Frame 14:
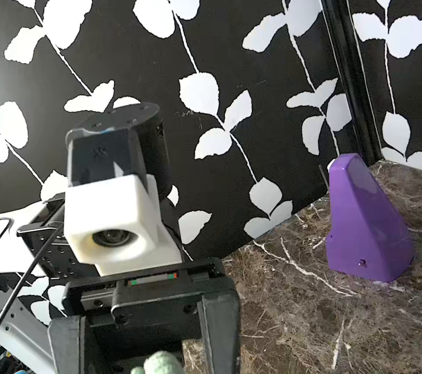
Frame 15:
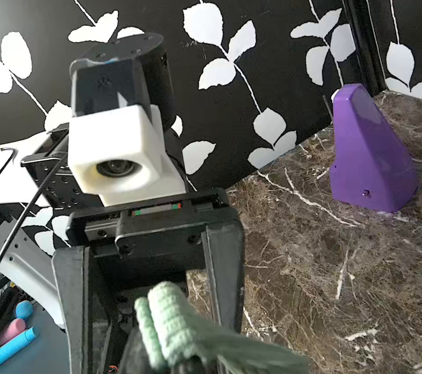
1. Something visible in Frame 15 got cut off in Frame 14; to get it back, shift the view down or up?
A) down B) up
A
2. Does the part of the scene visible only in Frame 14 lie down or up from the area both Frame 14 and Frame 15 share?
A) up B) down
A
